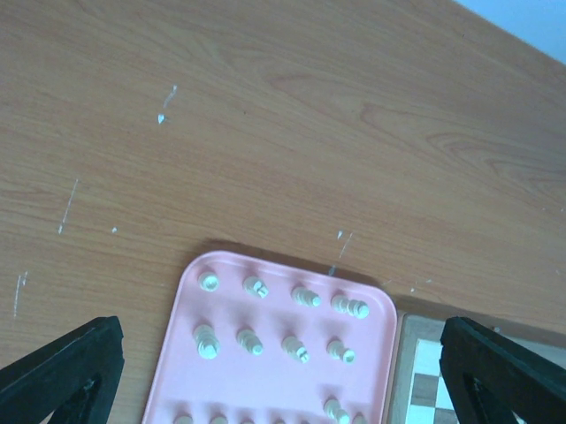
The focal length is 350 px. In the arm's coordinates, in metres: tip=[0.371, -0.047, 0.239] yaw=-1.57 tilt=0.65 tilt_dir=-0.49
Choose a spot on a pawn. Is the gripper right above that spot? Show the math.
Pawn: pixel (303, 296)
Where the gripper would land: (199, 284)
Error right in the image ≈ 0.092 m
Error up in the image ≈ -0.012 m
Image right, in the arm's axes = (cos(yaw), sin(yaw)) = (cos(-1.57), sin(-1.57)) = (0.001, -1.000)
Image up, in the arm's axes = (-sin(yaw), cos(yaw)) = (1.000, 0.001)
Move = error right × image right + error up × image up = 0.092 × (0.001, -1.000) + (-0.012) × (1.000, 0.001) = (-0.012, -0.092) m
Goal = tip + move = (0.371, -0.047) + (-0.012, -0.092) = (0.359, -0.139) m
Distance to move = √((-0.012)² + (-0.092)²) = 0.093 m
Lined up (within 0.02 m)? 0.093 ≥ 0.02, so no
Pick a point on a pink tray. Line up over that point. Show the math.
Pink tray: pixel (266, 388)
Where the gripper would land: (199, 284)
Error right in the image ≈ 0.066 m
Error up in the image ≈ -0.097 m
Image right, in the arm's axes = (cos(yaw), sin(yaw)) = (cos(-1.57), sin(-1.57)) = (0.001, -1.000)
Image up, in the arm's axes = (-sin(yaw), cos(yaw)) = (1.000, 0.001)
Move = error right × image right + error up × image up = 0.066 × (0.001, -1.000) + (-0.097) × (1.000, 0.001) = (-0.097, -0.066) m
Goal = tip + move = (0.371, -0.047) + (-0.097, -0.066) = (0.274, -0.113) m
Distance to move = √((-0.097)² + (-0.066)²) = 0.117 m
Already lined up (within 0.02 m)? 0.117 ≥ 0.02, so no
